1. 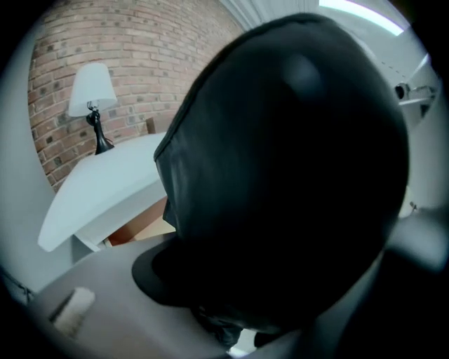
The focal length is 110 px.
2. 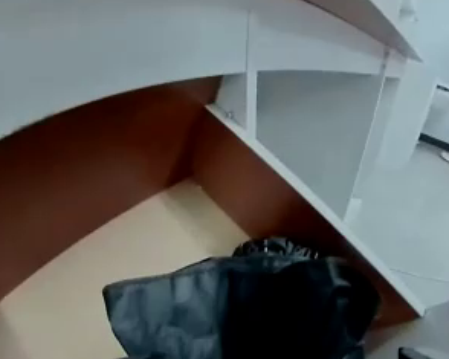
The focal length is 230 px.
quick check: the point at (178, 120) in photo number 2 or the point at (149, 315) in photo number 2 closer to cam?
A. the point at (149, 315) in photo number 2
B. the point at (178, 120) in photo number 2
A.
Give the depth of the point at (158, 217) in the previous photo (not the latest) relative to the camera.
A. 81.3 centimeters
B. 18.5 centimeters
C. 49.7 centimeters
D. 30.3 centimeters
D.
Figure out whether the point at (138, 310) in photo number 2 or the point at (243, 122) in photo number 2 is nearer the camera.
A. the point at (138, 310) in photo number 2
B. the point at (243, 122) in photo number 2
A.
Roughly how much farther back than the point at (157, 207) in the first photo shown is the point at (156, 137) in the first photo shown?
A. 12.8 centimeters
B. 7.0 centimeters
A.
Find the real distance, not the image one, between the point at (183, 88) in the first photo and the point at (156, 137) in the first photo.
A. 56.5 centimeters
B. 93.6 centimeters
A.
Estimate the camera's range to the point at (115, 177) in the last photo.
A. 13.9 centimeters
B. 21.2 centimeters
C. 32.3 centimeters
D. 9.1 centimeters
B.
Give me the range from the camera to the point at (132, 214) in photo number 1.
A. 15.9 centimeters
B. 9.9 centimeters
A.
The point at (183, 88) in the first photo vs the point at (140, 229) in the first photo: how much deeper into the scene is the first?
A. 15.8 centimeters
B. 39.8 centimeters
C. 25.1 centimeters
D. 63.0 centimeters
B.
